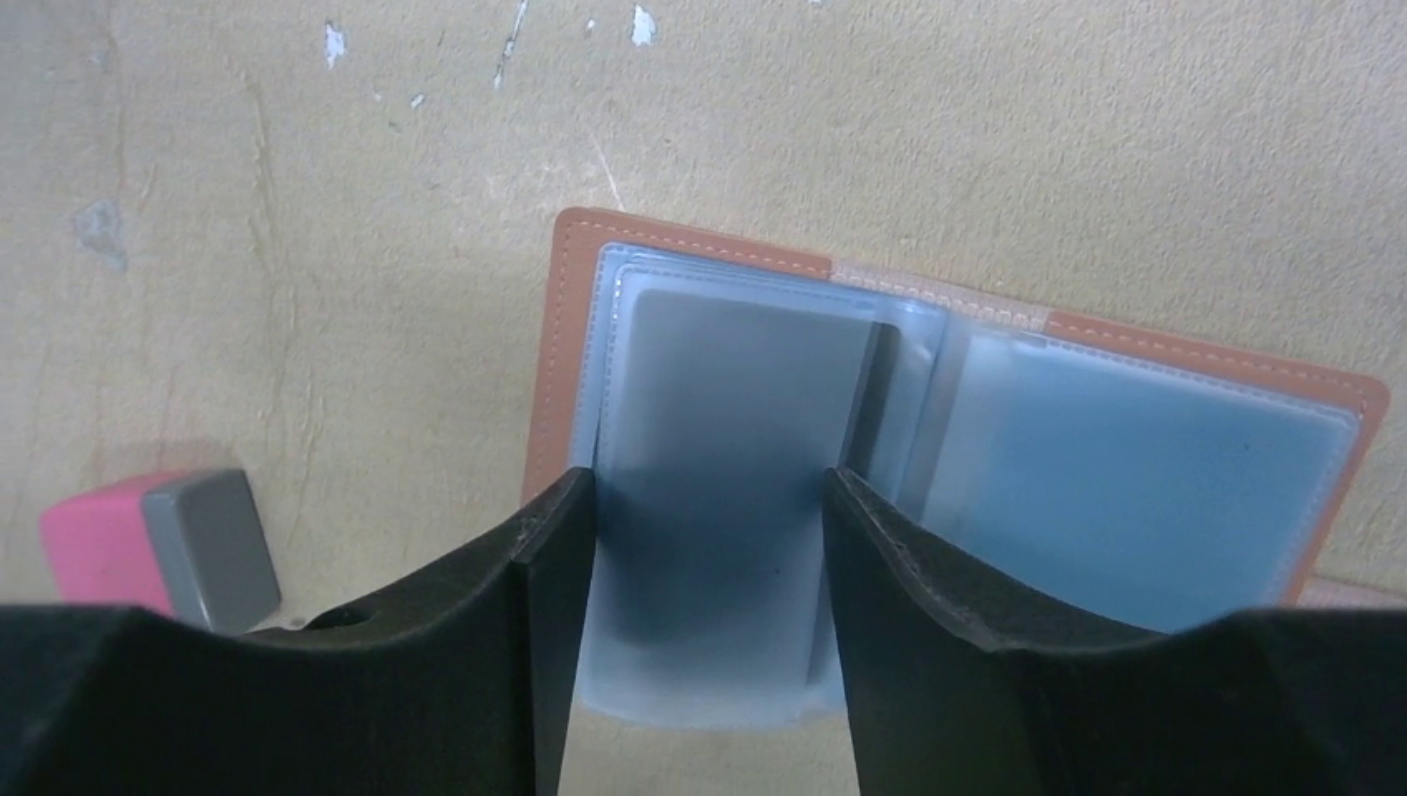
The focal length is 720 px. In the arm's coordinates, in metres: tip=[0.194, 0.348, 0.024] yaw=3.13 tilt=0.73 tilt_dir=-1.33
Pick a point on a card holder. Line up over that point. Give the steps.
Card holder: pixel (1130, 476)
Going straight down, the gripper lands at: (711, 480)
Gap right in the picture ~ 0.083 m
Gap up in the picture ~ 0.004 m
Picture right, in the arm's axes = (cos(yaw), sin(yaw)) = (cos(3.13), sin(3.13)) = (-1.000, 0.012)
Picture up, in the arm's axes = (-sin(yaw), cos(yaw)) = (-0.012, -1.000)
Move = gap right * picture right + gap up * picture up = 0.083 * (-1.000, 0.012) + 0.004 * (-0.012, -1.000) = (-0.083, -0.003) m
Target = tip + move = (0.194, 0.348) + (-0.083, -0.003) = (0.111, 0.345) m
Distance to move = sqrt((-0.083)**2 + (-0.003)**2) = 0.083 m
Already lined up (within 0.02 m)? 0.083 >= 0.02, so no
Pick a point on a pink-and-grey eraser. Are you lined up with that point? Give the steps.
Pink-and-grey eraser: pixel (153, 543)
Going straight down, the gripper lands at: (711, 480)
Gap right in the picture ~ -0.140 m
Gap up in the picture ~ -0.022 m
Picture right, in the arm's axes = (cos(yaw), sin(yaw)) = (cos(3.13), sin(3.13)) = (-1.000, 0.012)
Picture up, in the arm's axes = (-sin(yaw), cos(yaw)) = (-0.012, -1.000)
Move = gap right * picture right + gap up * picture up = -0.140 * (-1.000, 0.012) + (-0.022) * (-0.012, -1.000) = (0.140, 0.020) m
Target = tip + move = (0.194, 0.348) + (0.140, 0.020) = (0.334, 0.368) m
Distance to move = sqrt(0.140**2 + 0.020**2) = 0.141 m
Lined up (within 0.02 m)? 0.141 >= 0.02, so no
